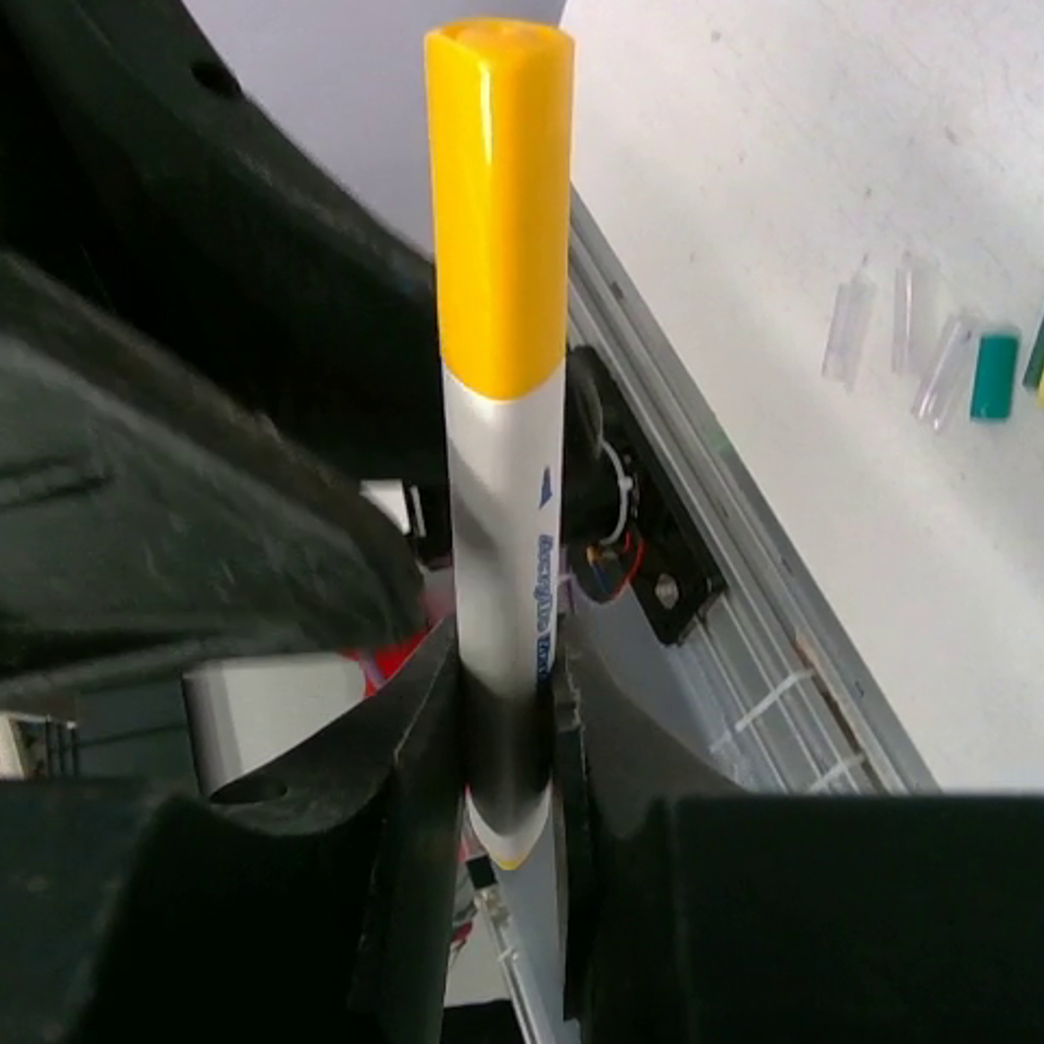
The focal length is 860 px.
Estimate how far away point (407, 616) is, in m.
0.089
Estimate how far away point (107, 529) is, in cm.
9.7
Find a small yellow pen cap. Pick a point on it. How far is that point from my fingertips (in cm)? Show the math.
Where the fingertips would meet: at (514, 630), depth ≈ 14.9 cm
Small yellow pen cap: at (499, 75), depth ≈ 6.4 cm
Forward = object depth − fingertip depth = 6.4 − 14.9 = -8.5 cm
Right of the fingertips ≈ 0.2 cm
Down from the fingertips ≈ -5.1 cm
Straight-line distance = √(forward² + right² + down²) = √((-8.5)² + 0.2² + (-5.1)²) = 9.9 cm
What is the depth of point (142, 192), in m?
0.121
